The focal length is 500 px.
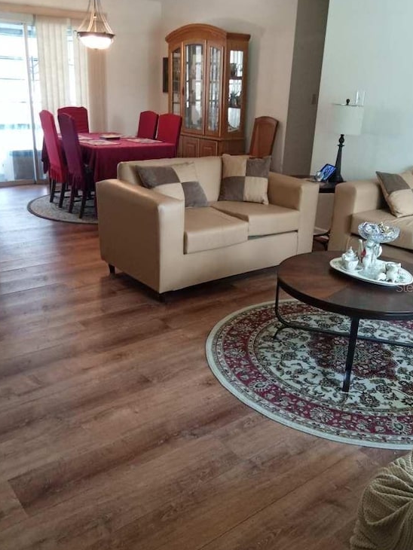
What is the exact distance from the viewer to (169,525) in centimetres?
163

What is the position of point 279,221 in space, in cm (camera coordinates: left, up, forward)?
(-55, 40, 378)

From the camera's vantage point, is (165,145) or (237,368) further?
(165,145)

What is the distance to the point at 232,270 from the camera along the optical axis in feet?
11.9

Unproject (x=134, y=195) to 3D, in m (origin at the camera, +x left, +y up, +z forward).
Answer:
(0.47, 0.52, 3.30)

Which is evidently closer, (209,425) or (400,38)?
(209,425)

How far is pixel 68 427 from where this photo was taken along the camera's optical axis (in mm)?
2087

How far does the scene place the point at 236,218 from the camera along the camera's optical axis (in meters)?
3.64

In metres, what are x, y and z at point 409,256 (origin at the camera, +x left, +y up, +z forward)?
(-1.43, 0.13, 3.49)

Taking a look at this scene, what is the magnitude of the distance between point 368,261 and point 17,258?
2809 mm

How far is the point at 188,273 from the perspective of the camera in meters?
3.36

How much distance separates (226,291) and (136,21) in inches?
223

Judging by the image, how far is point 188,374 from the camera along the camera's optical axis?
2508mm

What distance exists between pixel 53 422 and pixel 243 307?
5.08 ft

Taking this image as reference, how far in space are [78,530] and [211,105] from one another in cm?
575

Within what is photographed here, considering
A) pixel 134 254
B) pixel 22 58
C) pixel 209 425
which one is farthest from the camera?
pixel 22 58

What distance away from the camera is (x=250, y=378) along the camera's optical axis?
249 cm

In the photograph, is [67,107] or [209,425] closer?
[209,425]

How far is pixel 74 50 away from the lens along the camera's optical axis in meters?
7.05

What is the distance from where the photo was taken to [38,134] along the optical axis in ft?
23.5

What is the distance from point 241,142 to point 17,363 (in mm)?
4769

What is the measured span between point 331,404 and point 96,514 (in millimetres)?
1168

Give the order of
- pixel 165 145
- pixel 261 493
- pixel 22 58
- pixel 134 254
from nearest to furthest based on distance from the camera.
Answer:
pixel 261 493 → pixel 134 254 → pixel 165 145 → pixel 22 58
